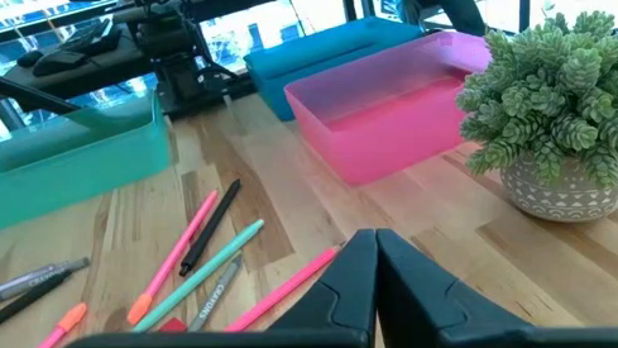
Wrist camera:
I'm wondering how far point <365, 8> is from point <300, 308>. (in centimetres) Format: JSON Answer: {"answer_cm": 311.7}
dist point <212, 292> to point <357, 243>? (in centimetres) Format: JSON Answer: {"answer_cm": 27.0}
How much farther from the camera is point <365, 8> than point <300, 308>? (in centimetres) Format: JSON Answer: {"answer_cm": 284.4}
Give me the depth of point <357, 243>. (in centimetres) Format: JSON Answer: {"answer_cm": 9.4}
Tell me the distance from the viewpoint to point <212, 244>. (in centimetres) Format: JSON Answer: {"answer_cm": 39.5}
